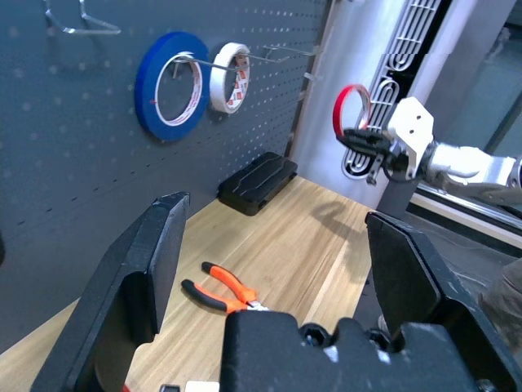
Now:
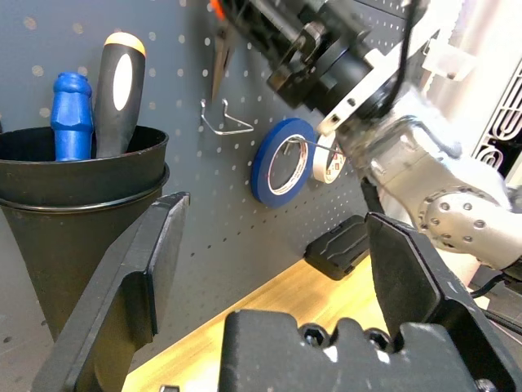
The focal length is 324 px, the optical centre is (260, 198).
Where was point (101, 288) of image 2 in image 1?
on the gripper
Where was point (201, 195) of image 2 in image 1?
[70, 125]
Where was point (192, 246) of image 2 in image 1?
[71, 188]
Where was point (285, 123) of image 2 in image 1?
[170, 37]
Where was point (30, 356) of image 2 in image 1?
out of view
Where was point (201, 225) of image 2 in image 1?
[78, 163]
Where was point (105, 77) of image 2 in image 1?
out of view
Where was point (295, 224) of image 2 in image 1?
[201, 162]
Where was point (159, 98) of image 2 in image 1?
out of view
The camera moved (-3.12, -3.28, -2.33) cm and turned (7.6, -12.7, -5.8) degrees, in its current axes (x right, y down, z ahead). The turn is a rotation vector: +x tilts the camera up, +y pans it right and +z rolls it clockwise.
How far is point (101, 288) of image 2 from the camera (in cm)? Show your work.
In image 1: it moves with the camera, so can't triangulate
Estimated depth ~ 7.5 cm
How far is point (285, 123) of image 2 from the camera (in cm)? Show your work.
In image 1: (170, 37)
Lens distortion: small
Without the rotation = (170, 37) rotated by (-7.6, 12.7, 5.8) degrees = (260, 87)
Disparity in y = 87 - 123 = -36 px
Pixels from centre = 87 - 198 = -111 px
Depth = (focal length * move down - pixels from centre * move ahead) / disparity = (324 * (-3.28) - (-111) * (-2.33)) / (-36) = (-1062.72 - 258.63) / (-36) = -1321.35 / (-36) = 36.7 cm
